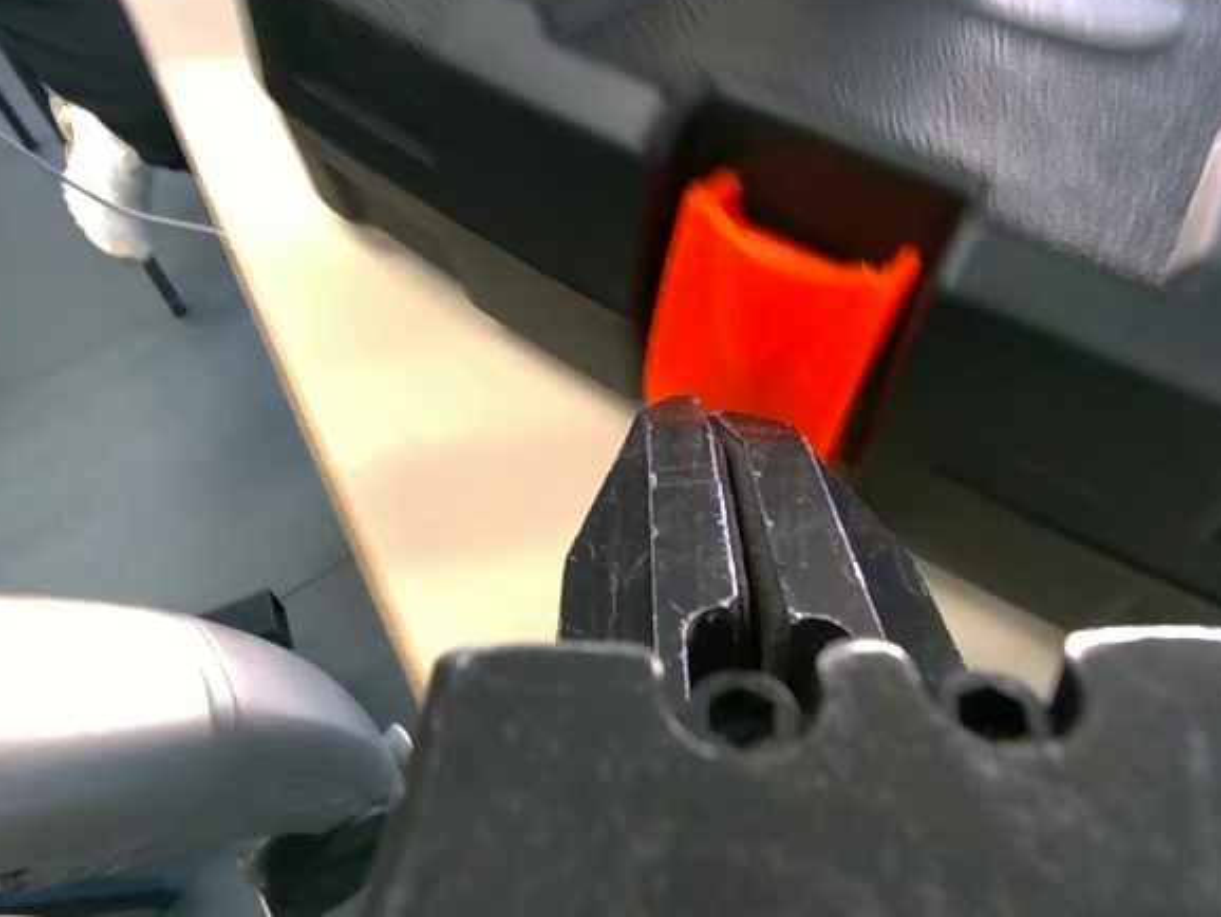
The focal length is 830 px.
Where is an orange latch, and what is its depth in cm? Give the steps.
Location: (774, 330)
Edges: (664, 274), (873, 364)
Size in pixels = √((873 - 664)² + (364 - 274)²) = 228 px
Real size ≈ 3.1 cm
Depth = focal length × real size / size in pixels = 830 × 3.1 / 228 = 11.3 cm
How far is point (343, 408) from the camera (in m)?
0.163
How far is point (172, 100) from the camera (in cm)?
21.8
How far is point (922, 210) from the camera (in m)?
0.098
